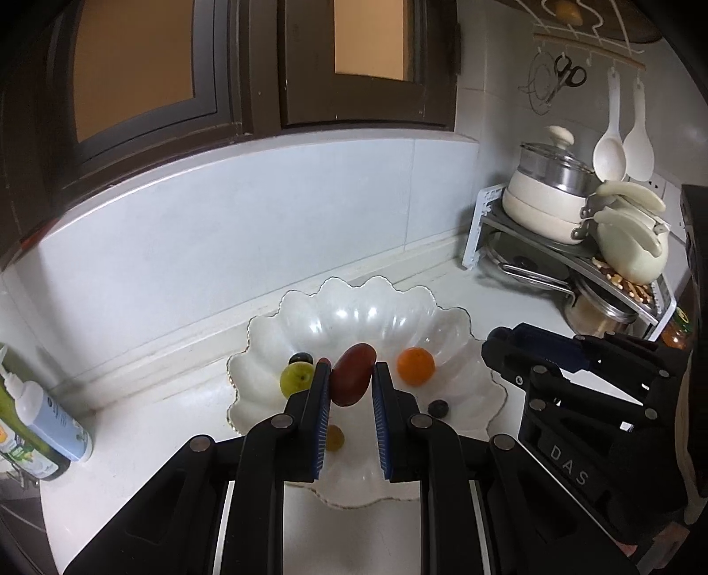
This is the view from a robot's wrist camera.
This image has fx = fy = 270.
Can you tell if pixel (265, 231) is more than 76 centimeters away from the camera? No.
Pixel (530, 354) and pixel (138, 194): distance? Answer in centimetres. 34.0 centimeters.
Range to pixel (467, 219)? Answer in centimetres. 53.0 centimeters.
